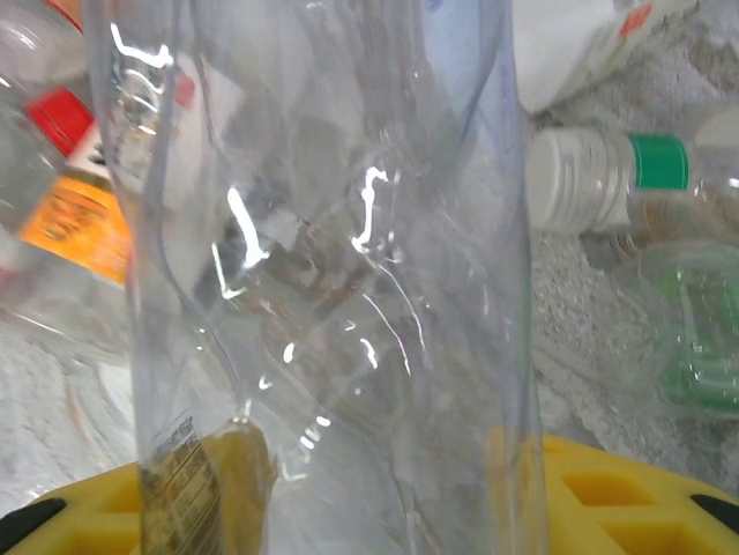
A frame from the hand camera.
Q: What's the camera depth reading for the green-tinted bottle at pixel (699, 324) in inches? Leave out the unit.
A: 5.7
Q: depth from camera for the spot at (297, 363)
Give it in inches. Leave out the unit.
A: 7.3
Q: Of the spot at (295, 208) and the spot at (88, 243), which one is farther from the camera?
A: spot at (295, 208)
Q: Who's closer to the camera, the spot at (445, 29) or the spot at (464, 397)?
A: spot at (464, 397)
